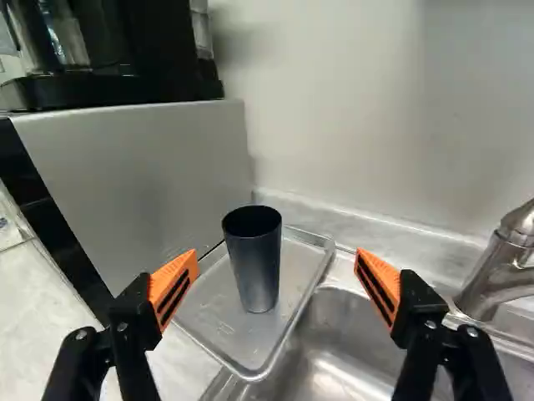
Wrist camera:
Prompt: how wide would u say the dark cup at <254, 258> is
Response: 74 mm

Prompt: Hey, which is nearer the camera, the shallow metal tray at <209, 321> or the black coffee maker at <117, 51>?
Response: the black coffee maker

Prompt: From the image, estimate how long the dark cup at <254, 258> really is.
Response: 184 mm

